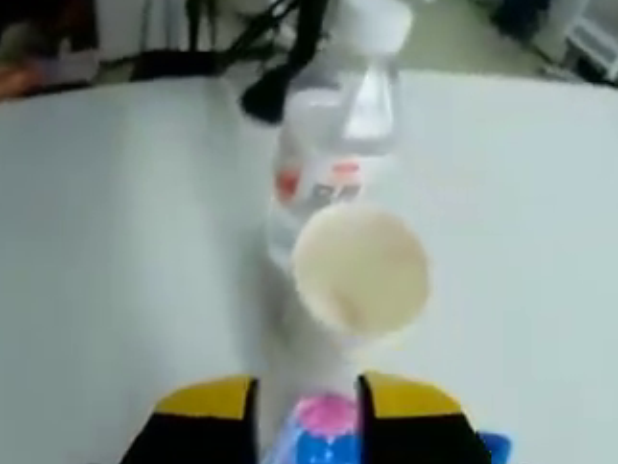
The camera is separated from the spot at (611, 16) by 71.4 inches.
The distance of the spot at (85, 399) from the spot at (265, 422) is about 3.9 inches.
Depth comparison of the spot at (35, 200) and the spot at (39, 282): the farther is the spot at (35, 200).
The spot at (144, 349) and the spot at (536, 142) are 18.1 inches apart.
The spot at (35, 200) and the spot at (39, 282) sit about 2.9 inches from each other.
